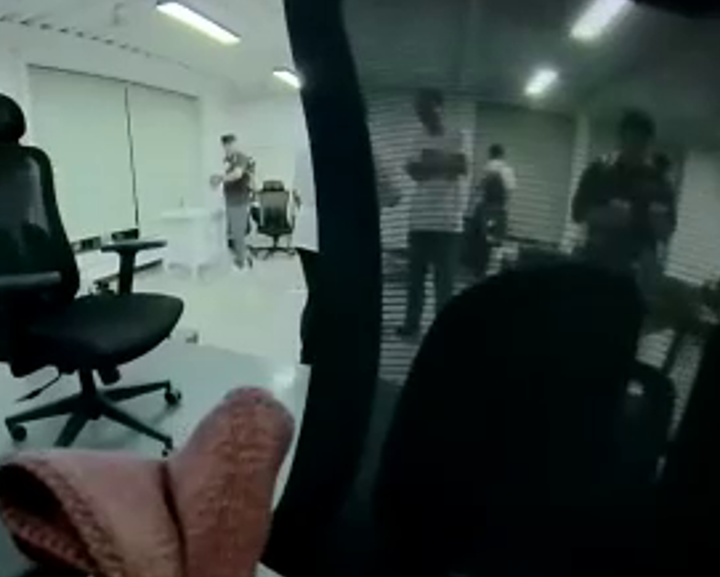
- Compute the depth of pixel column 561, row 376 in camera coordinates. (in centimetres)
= 25.1
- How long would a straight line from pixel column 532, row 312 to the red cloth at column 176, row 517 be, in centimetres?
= 23.4
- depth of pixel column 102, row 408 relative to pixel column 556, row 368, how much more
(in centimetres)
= 77.5
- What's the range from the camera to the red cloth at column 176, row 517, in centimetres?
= 7.7
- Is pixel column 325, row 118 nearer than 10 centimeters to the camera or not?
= no
